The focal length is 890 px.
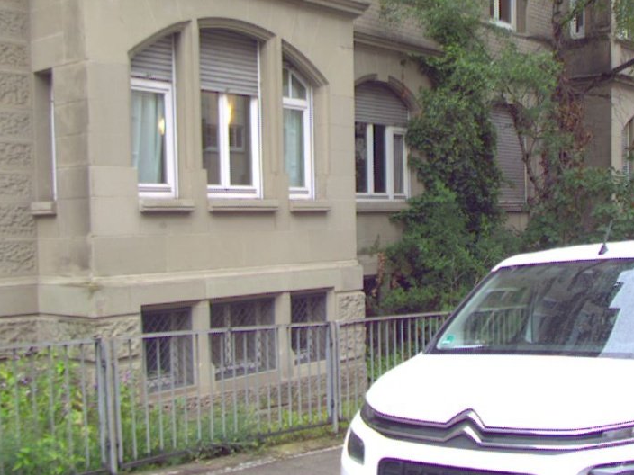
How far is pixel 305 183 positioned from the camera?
11.6m

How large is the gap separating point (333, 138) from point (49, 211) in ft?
12.9

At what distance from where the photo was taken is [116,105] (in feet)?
29.8

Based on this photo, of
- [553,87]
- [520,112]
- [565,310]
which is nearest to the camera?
[565,310]

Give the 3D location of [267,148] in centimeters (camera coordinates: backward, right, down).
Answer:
(-1089, -61, -103)

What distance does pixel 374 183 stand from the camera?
14528 millimetres

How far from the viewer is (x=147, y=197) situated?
30.6ft

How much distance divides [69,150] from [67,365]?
11.9ft

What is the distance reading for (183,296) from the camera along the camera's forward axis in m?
9.62

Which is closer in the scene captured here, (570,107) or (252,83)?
(252,83)

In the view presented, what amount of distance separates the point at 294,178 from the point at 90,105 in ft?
11.5

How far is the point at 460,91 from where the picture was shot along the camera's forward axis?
13.0m

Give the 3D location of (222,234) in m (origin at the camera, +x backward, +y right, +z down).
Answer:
(-10.16, -1.08, -0.03)

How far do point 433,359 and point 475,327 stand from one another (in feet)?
2.49

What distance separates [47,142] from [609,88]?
12551 millimetres

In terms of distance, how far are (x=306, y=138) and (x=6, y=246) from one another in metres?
4.16

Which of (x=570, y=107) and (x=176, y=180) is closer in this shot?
(x=176, y=180)

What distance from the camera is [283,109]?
11041mm

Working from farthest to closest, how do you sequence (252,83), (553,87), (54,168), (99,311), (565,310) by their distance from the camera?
(553,87) → (252,83) → (54,168) → (99,311) → (565,310)

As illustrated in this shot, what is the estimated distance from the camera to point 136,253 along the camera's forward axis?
30.3ft

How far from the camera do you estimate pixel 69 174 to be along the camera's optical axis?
9.08 metres

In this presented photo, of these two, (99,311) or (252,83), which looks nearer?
(99,311)

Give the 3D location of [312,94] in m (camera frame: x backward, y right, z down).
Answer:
(-11.63, -0.06, -1.77)
